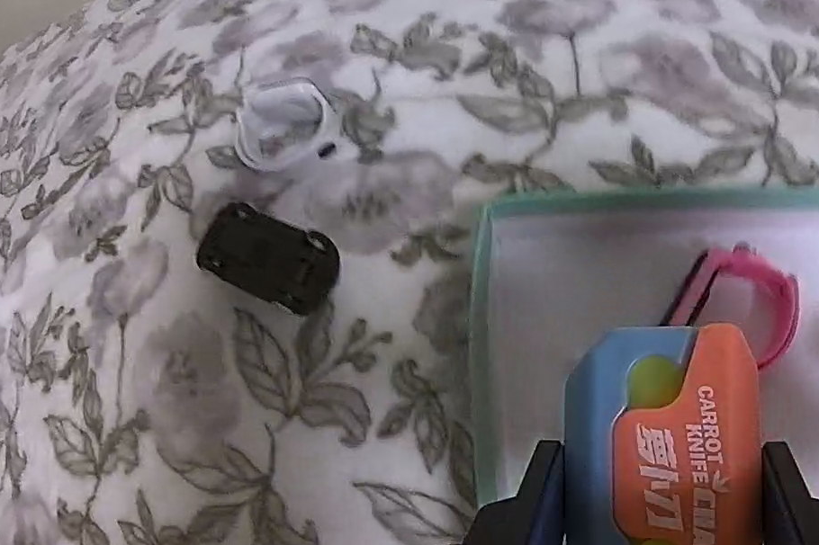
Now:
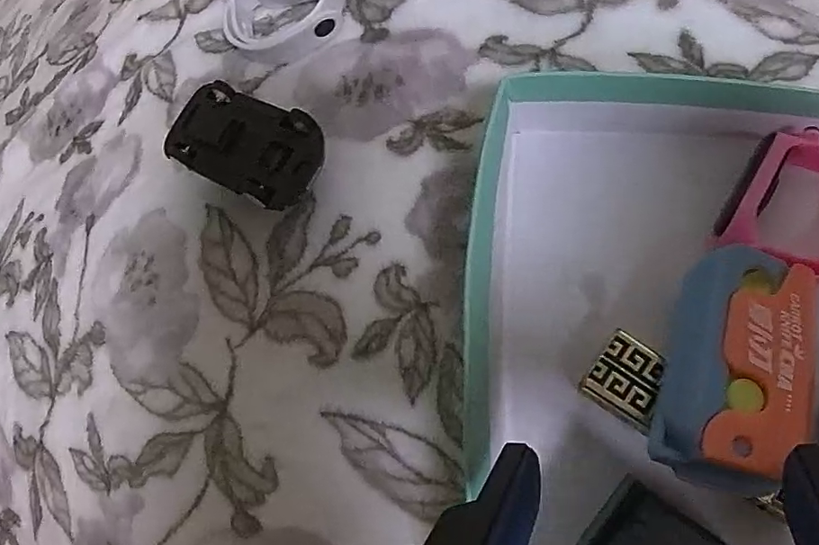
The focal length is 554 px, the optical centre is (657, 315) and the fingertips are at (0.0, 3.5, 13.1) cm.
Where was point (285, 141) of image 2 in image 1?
[307, 258]
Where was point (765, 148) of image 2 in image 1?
[698, 266]
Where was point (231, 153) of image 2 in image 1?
[260, 267]
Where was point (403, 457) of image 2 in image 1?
[426, 517]
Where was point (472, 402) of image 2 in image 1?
[480, 469]
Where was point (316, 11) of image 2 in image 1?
[318, 135]
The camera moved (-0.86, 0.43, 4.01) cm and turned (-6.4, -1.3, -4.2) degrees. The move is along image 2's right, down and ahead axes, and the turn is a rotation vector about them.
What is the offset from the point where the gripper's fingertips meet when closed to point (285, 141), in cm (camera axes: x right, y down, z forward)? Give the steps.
In image 1: (307, 258)
Lens distortion: too large to triangulate
Depth by eye ≈ 15.1 cm
Right of the camera ≈ -12.7 cm
Down from the camera ≈ -6.0 cm
Offset = (right, down, depth) - fingertips = (-12.7, -6.0, 15.1) - (0.0, 3.5, 13.1) = (-12.7, -9.5, 2.0) cm
Between the fingers? no
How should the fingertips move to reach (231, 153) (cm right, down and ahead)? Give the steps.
In image 1: (260, 267)
Lens distortion: too large to triangulate
Depth by eye ≈ 14.3 cm
Right of the camera ≈ -14.7 cm
Down from the camera ≈ -5.6 cm
Offset = (right, down, depth) - fingertips = (-14.7, -5.6, 14.3) - (0.0, 3.5, 13.1) = (-14.7, -9.1, 1.2) cm
Between the fingers? no
